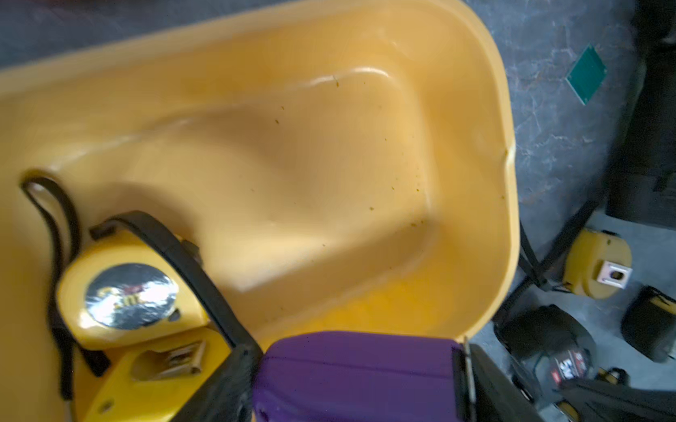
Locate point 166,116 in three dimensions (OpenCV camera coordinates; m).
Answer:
(-0.091, -0.047, 0.150)

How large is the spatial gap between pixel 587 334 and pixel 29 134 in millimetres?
380

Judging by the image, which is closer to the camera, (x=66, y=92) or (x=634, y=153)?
(x=66, y=92)

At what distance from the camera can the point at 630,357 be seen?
30.4 cm

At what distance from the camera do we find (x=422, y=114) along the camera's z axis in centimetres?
18.0

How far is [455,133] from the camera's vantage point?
161 millimetres

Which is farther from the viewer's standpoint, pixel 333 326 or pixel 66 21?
pixel 333 326

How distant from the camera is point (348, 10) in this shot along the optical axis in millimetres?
102

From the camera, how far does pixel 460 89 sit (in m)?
0.141

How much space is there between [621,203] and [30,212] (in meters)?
0.392

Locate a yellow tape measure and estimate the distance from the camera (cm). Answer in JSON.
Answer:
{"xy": [595, 264], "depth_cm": 22.5}

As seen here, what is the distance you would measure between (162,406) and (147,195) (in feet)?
0.329

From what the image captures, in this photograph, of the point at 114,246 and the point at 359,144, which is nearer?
the point at 114,246

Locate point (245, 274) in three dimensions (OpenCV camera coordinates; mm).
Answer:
(-60, 39, 180)

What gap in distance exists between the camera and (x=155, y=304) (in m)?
0.146

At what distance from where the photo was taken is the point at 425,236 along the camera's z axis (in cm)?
20.3

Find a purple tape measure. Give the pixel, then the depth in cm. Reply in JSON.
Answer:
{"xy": [360, 386], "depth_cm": 7.5}

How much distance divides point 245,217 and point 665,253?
42.4 centimetres

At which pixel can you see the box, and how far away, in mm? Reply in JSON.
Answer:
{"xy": [340, 143], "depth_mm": 174}

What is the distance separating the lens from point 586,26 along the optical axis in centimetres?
19.3
